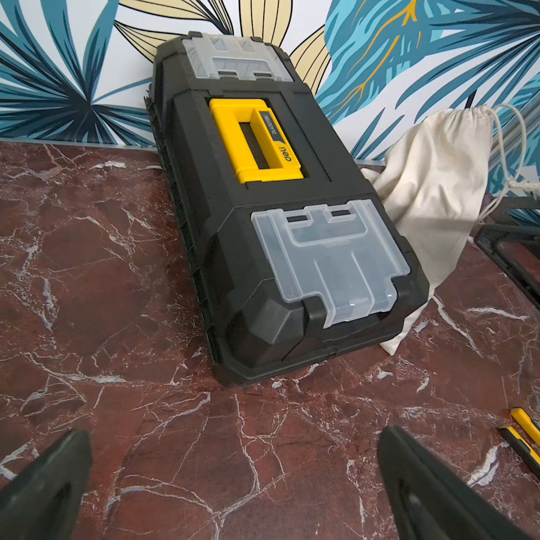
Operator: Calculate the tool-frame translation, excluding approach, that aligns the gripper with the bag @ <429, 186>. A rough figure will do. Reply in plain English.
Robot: Approximately 194 mm to the right and 22 mm up.
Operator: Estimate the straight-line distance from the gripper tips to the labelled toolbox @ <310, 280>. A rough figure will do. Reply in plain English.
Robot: Something like 164 mm.
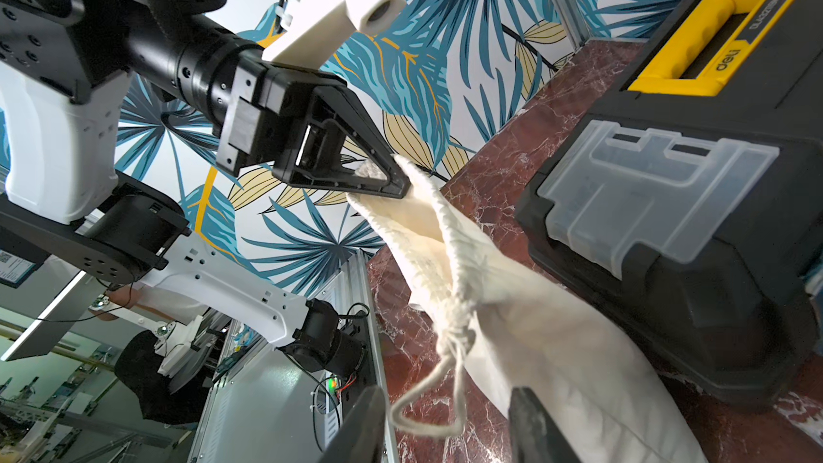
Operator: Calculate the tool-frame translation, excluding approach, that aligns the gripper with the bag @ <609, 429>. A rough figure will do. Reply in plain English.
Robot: Approximately 93 mm to the right and 97 mm down.
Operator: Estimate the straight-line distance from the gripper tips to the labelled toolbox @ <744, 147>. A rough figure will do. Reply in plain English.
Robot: Something like 222 mm.
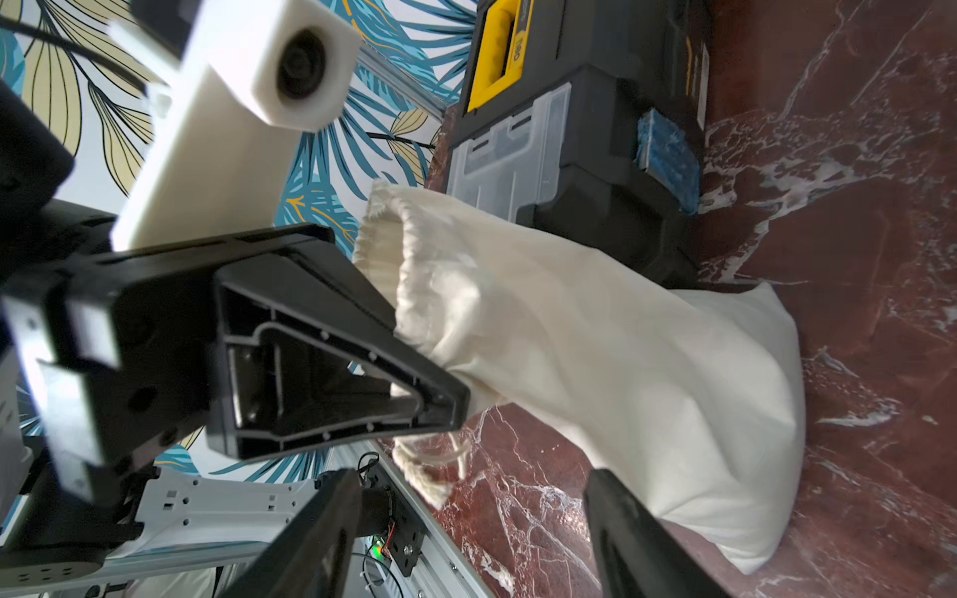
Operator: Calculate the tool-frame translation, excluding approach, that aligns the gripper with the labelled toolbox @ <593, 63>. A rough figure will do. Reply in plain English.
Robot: Approximately 79 mm to the right and 116 mm up.
